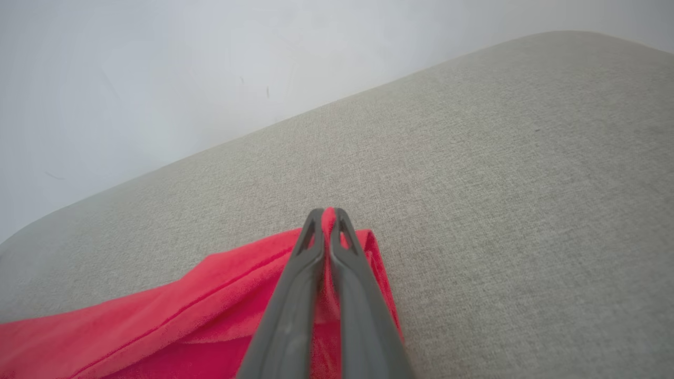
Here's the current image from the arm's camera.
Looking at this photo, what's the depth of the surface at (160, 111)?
Approx. 48.7 cm
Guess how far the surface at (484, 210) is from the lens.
Approx. 14.7 cm
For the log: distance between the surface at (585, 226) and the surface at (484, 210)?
Approx. 4.6 cm
